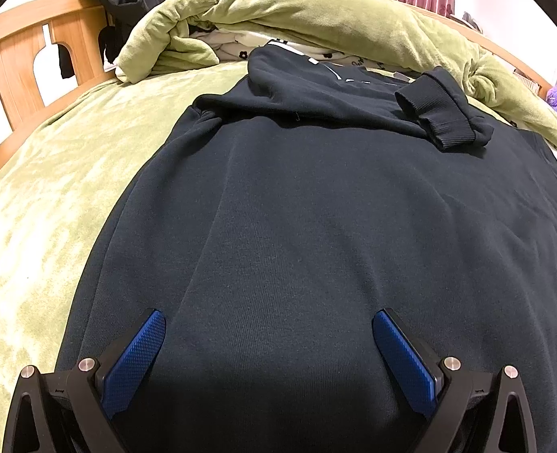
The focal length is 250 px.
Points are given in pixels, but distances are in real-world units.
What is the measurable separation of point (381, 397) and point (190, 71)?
65.4 cm

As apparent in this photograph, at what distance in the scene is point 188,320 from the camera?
0.09 meters

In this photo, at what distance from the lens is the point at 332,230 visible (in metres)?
0.12

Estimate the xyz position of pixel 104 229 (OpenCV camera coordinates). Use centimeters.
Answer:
(-9.7, 0.0, 11.5)

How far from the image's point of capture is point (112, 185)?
0.552 feet

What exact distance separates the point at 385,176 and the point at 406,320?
105 millimetres

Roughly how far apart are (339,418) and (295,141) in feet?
0.59

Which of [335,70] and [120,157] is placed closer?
[120,157]

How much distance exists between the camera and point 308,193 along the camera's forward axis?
0.14 meters

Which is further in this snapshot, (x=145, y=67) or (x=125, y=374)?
(x=145, y=67)

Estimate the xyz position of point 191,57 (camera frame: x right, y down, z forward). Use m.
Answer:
(-0.206, -0.415, 0.474)

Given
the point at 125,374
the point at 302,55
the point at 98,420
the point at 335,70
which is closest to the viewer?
the point at 98,420

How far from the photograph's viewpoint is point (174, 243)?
0.12 metres

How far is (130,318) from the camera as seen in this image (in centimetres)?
8.5

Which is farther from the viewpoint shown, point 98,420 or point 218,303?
point 218,303

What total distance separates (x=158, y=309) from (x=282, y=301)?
0.05 m

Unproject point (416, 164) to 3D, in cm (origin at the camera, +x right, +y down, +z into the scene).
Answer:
(11.3, -5.2, 17.5)

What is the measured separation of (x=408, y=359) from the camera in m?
0.07

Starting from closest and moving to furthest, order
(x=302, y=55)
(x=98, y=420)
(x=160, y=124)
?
(x=98, y=420) → (x=160, y=124) → (x=302, y=55)

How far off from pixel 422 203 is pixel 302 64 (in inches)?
11.01

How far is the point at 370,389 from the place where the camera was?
0.231 feet

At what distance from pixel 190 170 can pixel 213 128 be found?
0.06 m

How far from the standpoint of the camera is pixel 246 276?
4.04 inches
